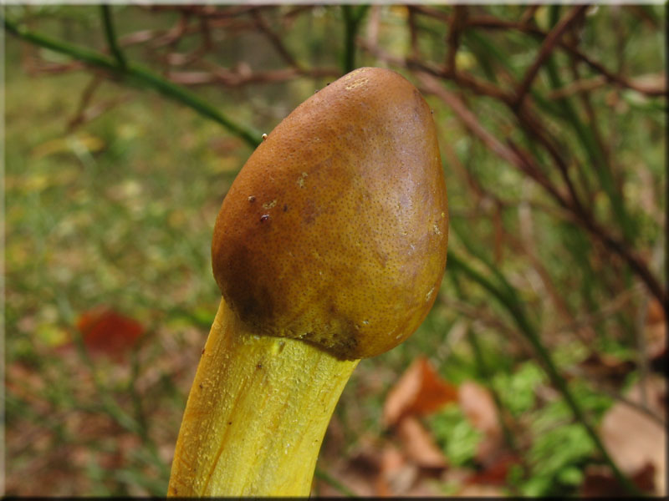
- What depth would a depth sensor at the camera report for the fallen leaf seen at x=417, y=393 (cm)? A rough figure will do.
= 30
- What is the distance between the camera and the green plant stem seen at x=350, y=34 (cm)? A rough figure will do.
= 18
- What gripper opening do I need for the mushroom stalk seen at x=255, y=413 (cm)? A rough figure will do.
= 2
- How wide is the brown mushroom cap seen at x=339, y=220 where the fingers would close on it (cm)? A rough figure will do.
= 3
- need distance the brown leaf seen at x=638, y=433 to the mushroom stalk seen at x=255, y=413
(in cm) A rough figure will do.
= 15
